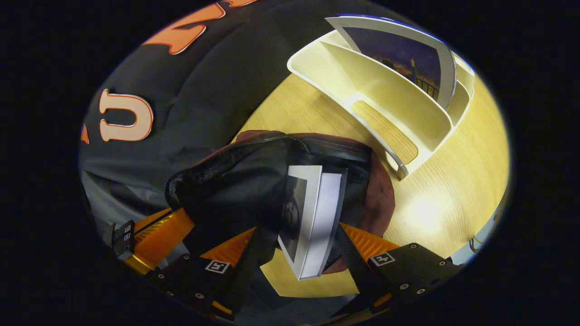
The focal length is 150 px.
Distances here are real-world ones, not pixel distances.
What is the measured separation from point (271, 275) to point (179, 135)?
0.62m

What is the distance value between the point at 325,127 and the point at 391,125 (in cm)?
15.1

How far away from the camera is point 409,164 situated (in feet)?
0.65

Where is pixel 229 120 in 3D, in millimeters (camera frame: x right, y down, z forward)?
(-230, -201, 488)

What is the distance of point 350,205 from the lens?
230 mm

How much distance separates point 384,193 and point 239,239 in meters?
0.23

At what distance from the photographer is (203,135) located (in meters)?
0.45

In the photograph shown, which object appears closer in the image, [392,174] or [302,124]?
[392,174]

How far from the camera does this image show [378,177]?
0.714 feet

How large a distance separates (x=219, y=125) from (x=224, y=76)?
0.21 metres

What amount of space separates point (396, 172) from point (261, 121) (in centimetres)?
43.6

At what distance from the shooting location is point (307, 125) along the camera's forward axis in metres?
0.35

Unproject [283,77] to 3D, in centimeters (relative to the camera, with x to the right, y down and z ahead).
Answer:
(-2.9, -40.2, 46.8)

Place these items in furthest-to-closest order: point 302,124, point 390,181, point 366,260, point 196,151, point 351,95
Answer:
point 196,151
point 302,124
point 351,95
point 390,181
point 366,260

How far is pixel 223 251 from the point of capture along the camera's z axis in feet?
0.28

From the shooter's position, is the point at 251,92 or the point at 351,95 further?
the point at 251,92

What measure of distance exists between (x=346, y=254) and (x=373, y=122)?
0.27 metres

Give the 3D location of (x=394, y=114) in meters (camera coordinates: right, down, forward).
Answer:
(0.210, -0.120, 0.220)

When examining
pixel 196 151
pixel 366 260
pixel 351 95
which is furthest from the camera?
pixel 196 151

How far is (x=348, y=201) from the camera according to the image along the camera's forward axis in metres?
0.23

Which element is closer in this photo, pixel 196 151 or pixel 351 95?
pixel 351 95

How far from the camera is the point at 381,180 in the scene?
0.21 meters

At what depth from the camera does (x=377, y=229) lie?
0.20 metres
